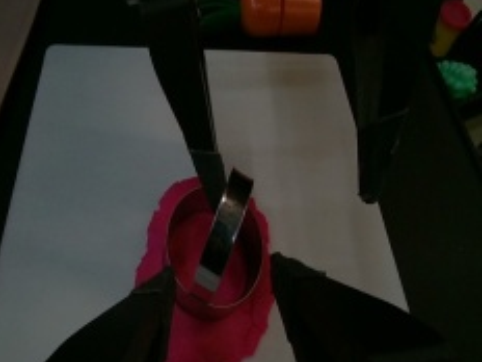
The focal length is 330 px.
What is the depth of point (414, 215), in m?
0.25
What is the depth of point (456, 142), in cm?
28.7
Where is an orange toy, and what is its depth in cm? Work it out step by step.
Pixel: (277, 5)
Edge pixels: (242, 9), (320, 9)
Apparent span = 320 − 242 = 78 px
Real span ≈ 7.3 cm
Depth = focal length × real span ÷ apparent span = 330 × 7.3 ÷ 78 = 30.9 cm
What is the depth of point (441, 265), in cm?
23.7
